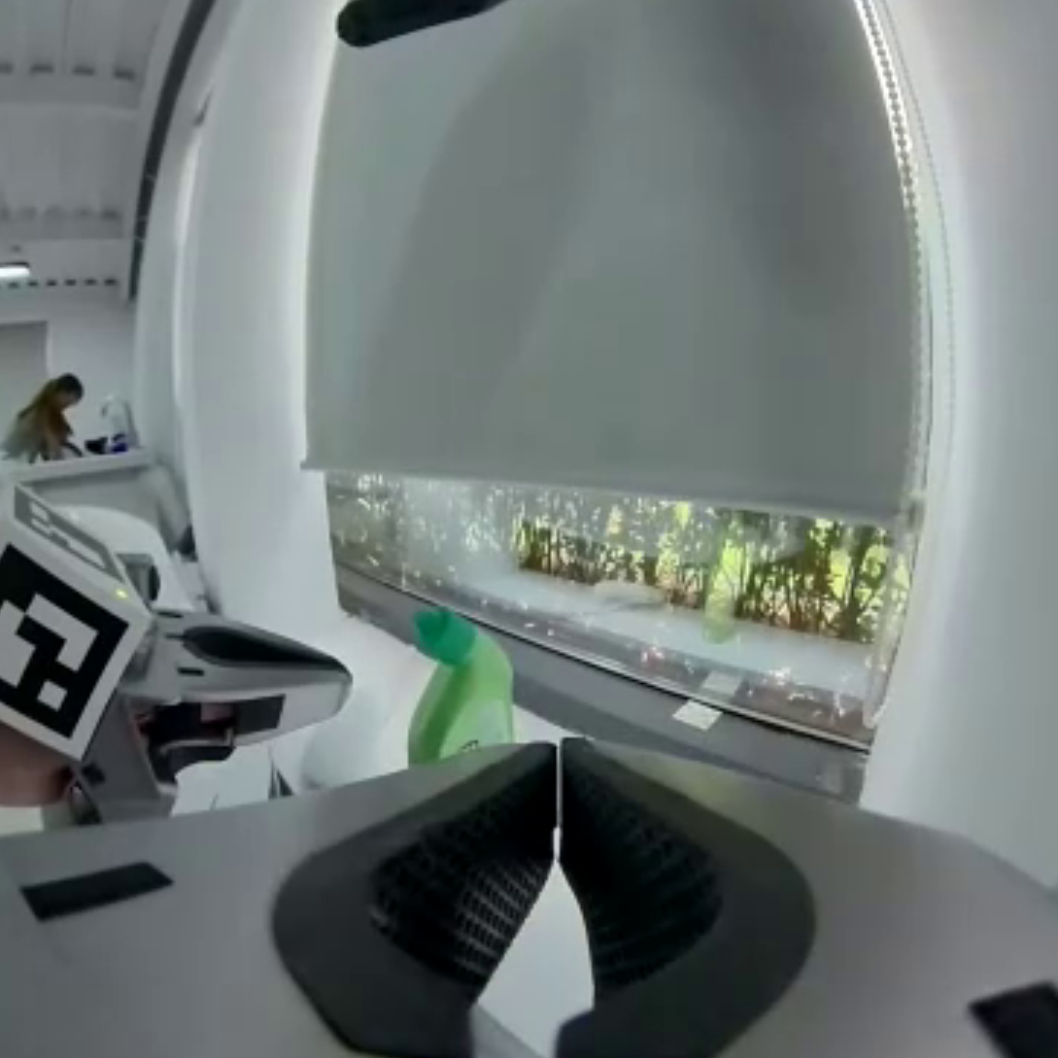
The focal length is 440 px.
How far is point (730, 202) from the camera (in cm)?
22.1
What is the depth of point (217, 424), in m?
0.602
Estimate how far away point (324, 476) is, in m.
0.749
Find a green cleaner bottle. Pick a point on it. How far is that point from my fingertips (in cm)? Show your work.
Where the fingertips would meet: pixel (526, 728), depth ≈ 10.7 cm
Green cleaner bottle: pixel (467, 706), depth ≈ 28.5 cm
Ahead = object depth - fingertip depth = 28.5 - 10.7 = 17.8 cm
Right of the fingertips ≈ -5.1 cm
Down from the fingertips ≈ 7.4 cm
Straight-line distance = √(ahead² + right² + down²) = √(17.8² + (-5.1)² + 7.4²) = 19.9 cm
